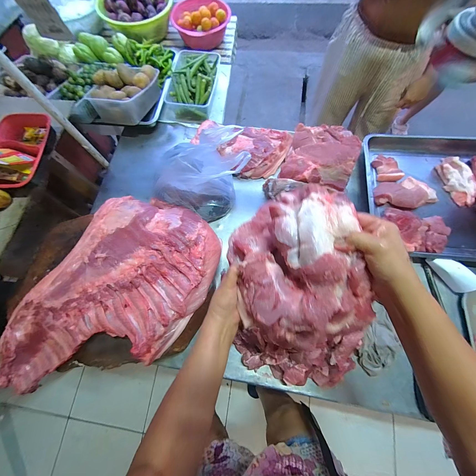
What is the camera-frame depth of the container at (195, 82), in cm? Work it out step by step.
Opposite edges: (199, 52), (183, 121)
Actual size across the view ≈ 26.0 cm
Size in the image = √((199 - 183)² + (121 - 52)²) = 71 px
Focal length ≈ 220 px
Depth = focal length · actual size / size in the image = 220 · 26.0 / 71 = 80.6 cm
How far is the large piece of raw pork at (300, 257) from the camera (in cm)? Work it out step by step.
Opposite edges: (272, 199), (321, 347)
Actual size across the view ≈ 24.9 cm
Size in the image = √((321 - 272)² + (347 - 199)²) = 156 px
Depth = focal length · actual size / size in the image = 220 · 24.9 / 156 = 35.1 cm
